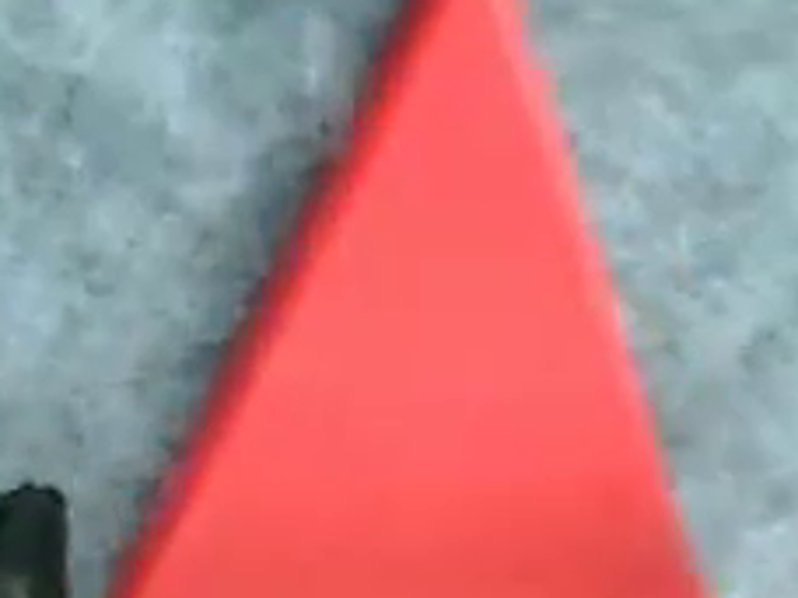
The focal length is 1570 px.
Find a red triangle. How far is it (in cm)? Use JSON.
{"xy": [414, 554], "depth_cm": 13.1}
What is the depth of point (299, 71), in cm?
11.9
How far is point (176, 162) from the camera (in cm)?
12.2
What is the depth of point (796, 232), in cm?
12.2
